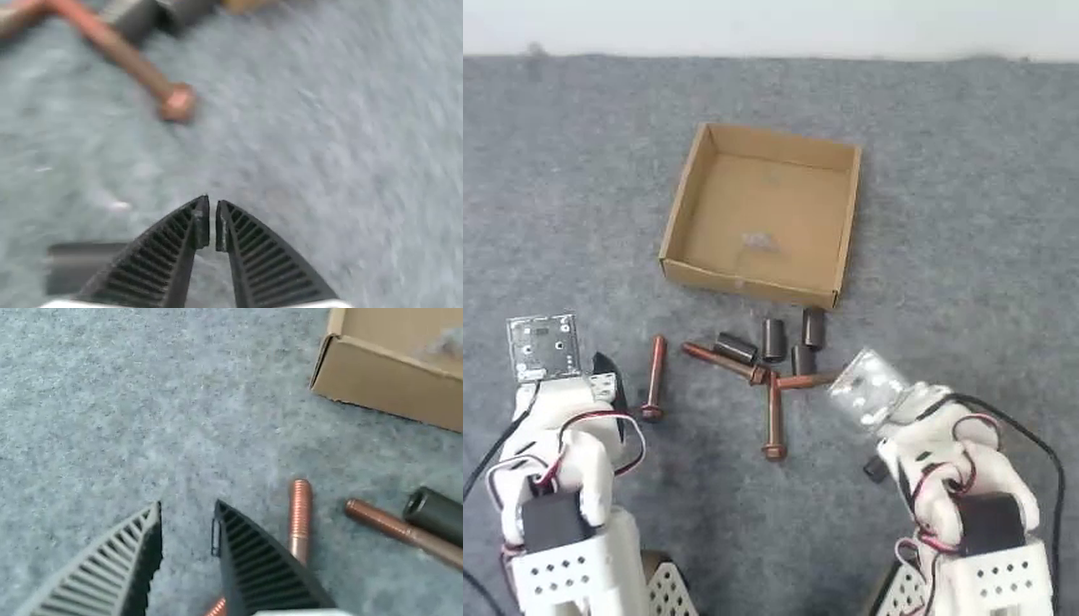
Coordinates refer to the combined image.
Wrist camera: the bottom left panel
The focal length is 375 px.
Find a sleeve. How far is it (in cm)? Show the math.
Location: (439, 513)
Edges: (433, 534), (450, 499)
Span in the image = √((450 - 433)² + (534 - 499)²) = 39 px
Actual span ≈ 1.6 cm
Distance = focal length × actual span / span in the image = 375 × 1.6 / 39 = 15.4 cm
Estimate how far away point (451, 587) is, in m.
0.16
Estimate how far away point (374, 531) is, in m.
0.17
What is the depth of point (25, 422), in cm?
19.7
